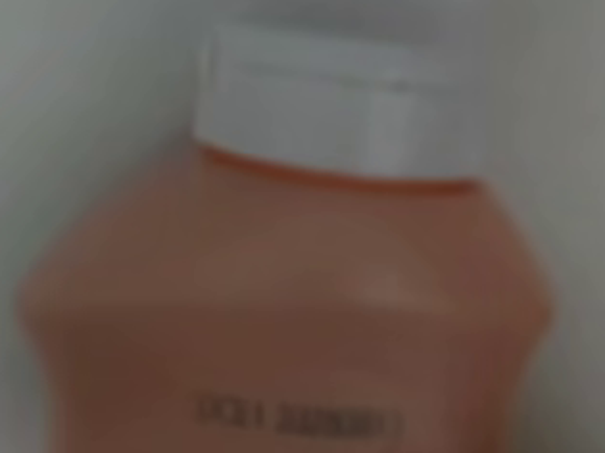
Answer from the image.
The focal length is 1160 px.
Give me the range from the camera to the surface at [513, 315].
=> 11.6 cm.
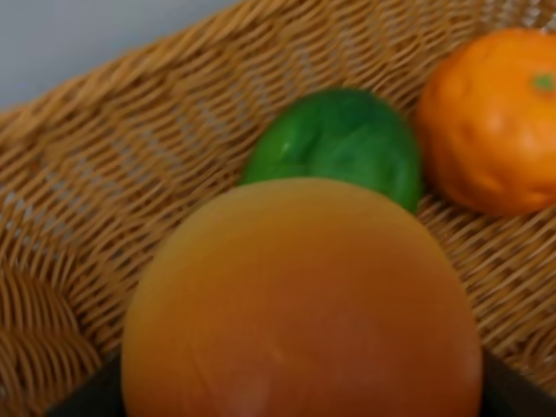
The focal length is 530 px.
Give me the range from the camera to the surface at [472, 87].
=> 24.5 cm.
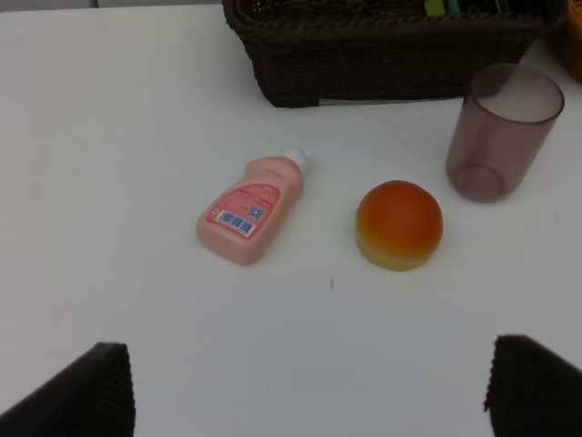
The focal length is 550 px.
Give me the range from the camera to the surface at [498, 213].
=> 48.9 cm.
